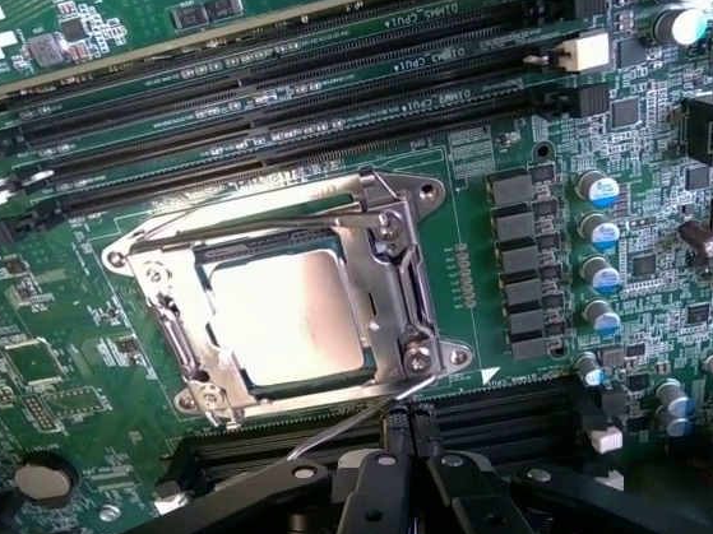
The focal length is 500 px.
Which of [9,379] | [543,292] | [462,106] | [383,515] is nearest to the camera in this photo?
[383,515]

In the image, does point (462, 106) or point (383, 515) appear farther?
point (462, 106)

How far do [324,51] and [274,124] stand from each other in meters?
0.022

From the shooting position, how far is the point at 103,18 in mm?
124

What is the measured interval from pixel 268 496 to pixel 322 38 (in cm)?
10.2

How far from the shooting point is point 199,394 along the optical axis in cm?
16.7

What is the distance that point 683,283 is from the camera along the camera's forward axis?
15.0 centimetres

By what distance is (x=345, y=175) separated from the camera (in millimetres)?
138

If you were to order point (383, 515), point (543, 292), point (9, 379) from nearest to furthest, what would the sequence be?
point (383, 515) → point (543, 292) → point (9, 379)

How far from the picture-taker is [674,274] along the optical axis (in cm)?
14.9

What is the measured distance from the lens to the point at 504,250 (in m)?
0.141

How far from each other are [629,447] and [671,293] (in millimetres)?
65

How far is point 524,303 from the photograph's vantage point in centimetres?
15.0

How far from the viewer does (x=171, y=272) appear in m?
0.147

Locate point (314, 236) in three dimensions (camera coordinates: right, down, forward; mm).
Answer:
(-12, -9, 141)

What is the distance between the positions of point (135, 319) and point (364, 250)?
0.080 m

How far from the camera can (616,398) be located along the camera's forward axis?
16.3cm

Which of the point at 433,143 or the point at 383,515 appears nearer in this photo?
the point at 383,515

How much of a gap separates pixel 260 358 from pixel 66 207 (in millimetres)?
70

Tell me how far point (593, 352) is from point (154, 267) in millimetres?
140

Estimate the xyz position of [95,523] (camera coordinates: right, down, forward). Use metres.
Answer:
(-0.108, 0.106, 0.207)

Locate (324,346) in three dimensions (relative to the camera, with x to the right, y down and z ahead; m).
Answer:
(-0.010, 0.024, 0.154)
